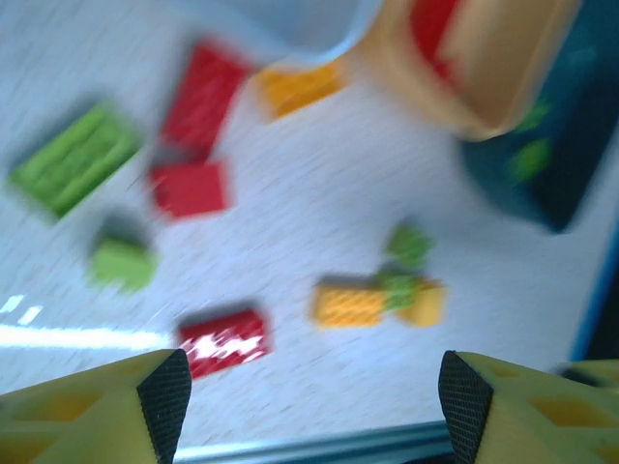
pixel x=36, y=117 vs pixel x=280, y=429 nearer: Pixel x=36, y=117
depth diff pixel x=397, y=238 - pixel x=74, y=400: 27 cm
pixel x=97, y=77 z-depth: 21 cm
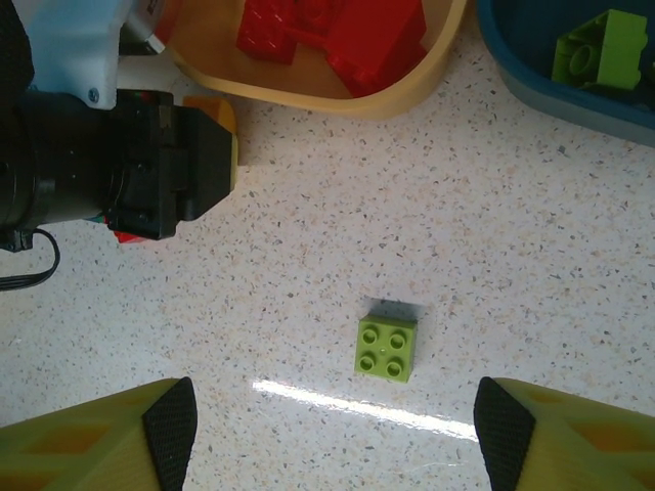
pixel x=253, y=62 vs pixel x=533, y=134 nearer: Pixel x=533, y=134
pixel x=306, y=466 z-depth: 27 cm
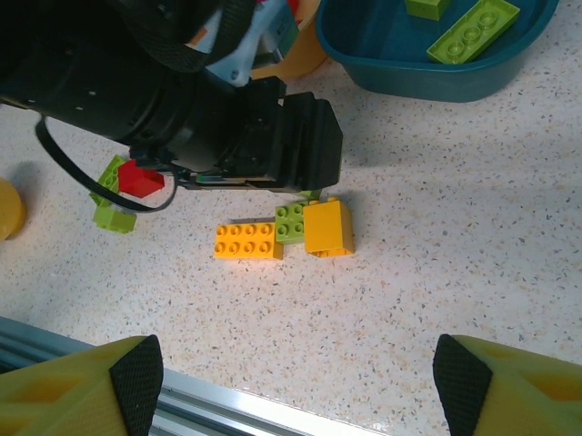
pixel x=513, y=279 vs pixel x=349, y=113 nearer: Pixel x=513, y=279
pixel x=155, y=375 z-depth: 9 cm
